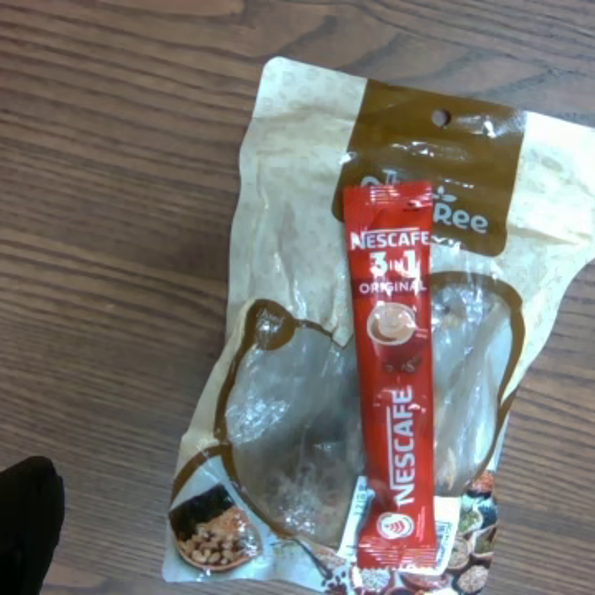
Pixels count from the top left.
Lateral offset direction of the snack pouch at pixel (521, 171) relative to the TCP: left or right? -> right
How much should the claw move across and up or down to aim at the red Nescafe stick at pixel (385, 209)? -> 18 mm to the right, 14 mm up
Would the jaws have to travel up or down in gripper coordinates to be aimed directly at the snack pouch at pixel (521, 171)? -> up
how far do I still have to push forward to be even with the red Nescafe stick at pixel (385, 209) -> 125 mm
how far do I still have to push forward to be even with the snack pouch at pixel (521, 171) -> 147 mm
